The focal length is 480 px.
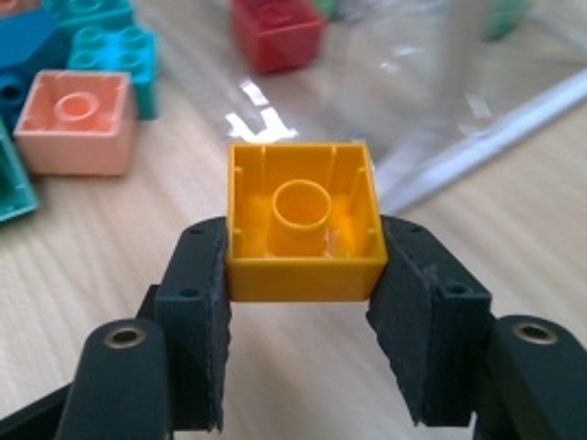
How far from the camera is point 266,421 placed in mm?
128

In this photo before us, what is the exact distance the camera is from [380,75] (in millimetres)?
220

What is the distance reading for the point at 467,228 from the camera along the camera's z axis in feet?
0.573

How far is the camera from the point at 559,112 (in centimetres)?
21.4

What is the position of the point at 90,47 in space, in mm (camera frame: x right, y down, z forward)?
(-78, -67, 178)

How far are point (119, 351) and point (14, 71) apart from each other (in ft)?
0.442

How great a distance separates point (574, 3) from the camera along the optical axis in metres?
0.276

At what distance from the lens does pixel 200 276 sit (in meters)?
0.075

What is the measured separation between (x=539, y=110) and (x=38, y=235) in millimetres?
204

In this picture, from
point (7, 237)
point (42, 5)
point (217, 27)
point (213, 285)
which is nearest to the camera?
point (213, 285)

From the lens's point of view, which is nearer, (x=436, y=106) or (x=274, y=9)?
(x=436, y=106)

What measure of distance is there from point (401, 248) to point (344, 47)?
16.9cm

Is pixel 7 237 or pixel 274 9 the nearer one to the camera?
pixel 7 237

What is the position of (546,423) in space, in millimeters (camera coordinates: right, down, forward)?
(27, 22, 53)

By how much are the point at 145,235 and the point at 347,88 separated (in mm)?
111

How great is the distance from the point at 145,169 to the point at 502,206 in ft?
0.437

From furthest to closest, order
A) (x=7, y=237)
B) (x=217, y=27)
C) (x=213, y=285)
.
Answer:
1. (x=217, y=27)
2. (x=7, y=237)
3. (x=213, y=285)

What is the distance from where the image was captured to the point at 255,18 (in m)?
0.200

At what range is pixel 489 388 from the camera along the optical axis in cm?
7.0

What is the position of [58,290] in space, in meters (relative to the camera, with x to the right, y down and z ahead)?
(-0.073, 0.022, 0.143)

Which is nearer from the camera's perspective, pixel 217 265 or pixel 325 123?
pixel 217 265

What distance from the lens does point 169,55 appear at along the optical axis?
0.212m

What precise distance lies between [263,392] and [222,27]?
17.3 centimetres
